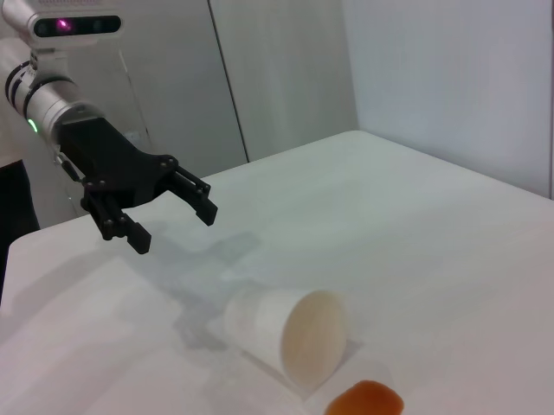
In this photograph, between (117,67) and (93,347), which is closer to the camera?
(93,347)

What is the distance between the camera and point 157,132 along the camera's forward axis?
174.0 centimetres

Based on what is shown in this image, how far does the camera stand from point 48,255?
70.2 cm

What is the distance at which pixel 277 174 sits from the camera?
0.834m

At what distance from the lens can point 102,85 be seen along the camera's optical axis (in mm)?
1642

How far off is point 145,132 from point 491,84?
4.205 feet

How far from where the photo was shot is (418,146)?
83.6 centimetres

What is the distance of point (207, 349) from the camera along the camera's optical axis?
1.555 ft

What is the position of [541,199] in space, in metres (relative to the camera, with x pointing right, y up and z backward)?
(0.306, 0.011, -0.627)

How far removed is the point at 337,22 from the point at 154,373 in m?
0.922

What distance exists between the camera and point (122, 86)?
1.657 meters

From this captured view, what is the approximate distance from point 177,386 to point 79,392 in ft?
0.287

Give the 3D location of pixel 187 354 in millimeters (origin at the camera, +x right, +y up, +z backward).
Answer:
(-86, -130, -472)

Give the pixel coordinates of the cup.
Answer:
(287, 336)

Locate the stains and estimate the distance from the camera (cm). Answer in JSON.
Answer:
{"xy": [364, 399], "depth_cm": 37.9}

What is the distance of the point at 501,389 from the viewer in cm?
38.2

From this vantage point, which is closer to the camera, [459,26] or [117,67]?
[459,26]

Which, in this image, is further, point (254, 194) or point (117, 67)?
point (117, 67)

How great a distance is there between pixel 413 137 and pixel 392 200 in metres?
0.196
